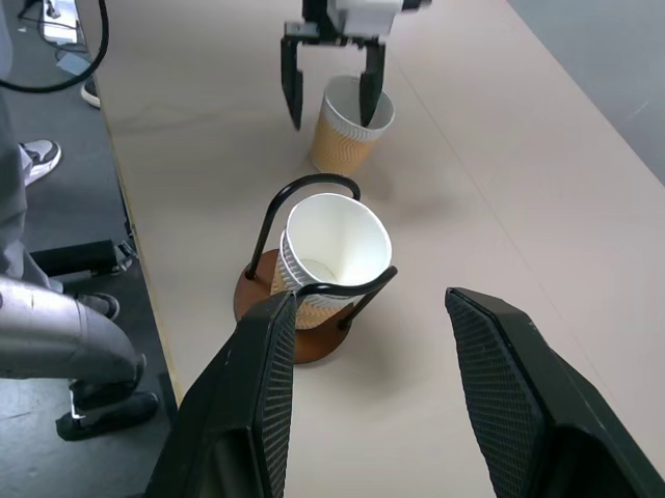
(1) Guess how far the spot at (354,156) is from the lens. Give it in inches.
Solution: The spot at (354,156) appears at a camera distance of 16.4 inches.
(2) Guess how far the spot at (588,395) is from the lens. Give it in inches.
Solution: The spot at (588,395) appears at a camera distance of 2.5 inches.
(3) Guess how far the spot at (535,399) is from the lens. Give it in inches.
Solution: The spot at (535,399) appears at a camera distance of 2.5 inches.
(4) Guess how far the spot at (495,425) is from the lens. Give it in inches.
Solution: The spot at (495,425) appears at a camera distance of 3.0 inches.
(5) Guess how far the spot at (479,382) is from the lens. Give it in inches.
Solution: The spot at (479,382) appears at a camera distance of 3.3 inches.
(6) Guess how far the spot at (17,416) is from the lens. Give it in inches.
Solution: The spot at (17,416) appears at a camera distance of 35.1 inches.
